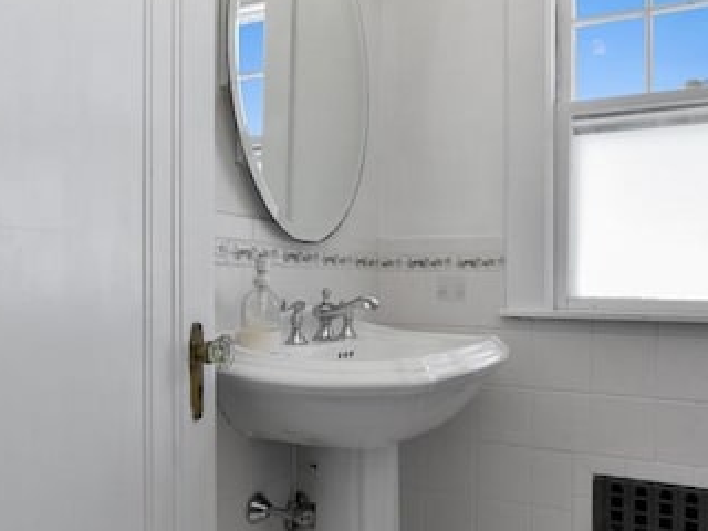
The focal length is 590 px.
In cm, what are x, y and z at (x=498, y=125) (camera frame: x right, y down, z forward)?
(42, -39, 163)

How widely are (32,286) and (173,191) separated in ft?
0.76

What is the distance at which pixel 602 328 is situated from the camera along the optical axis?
1457 mm

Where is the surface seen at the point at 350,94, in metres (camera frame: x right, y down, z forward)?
(0.00, -0.47, 1.64)

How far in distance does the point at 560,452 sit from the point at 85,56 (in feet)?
4.51

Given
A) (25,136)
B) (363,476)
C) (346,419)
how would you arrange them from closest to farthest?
(25,136)
(346,419)
(363,476)

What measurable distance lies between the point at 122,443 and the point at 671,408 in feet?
4.08

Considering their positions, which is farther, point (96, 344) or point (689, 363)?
point (689, 363)

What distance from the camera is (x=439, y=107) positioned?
67.7 inches

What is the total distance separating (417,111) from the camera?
1755 millimetres

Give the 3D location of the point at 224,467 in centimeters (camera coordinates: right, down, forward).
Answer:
(-26, 42, 125)

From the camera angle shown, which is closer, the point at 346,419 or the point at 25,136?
the point at 25,136

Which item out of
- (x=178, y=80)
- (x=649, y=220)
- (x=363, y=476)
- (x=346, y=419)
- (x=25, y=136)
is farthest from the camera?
(x=649, y=220)

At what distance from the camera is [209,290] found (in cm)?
89

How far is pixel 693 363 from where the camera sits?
1.35 metres

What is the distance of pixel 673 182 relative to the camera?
1448mm

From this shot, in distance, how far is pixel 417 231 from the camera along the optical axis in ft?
5.70

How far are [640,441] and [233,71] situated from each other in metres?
1.30

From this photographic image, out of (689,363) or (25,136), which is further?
(689,363)

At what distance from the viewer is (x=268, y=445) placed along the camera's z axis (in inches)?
54.4

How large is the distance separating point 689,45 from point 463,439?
1.22 m

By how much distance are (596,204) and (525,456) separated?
72 centimetres

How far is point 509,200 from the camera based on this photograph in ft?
5.20
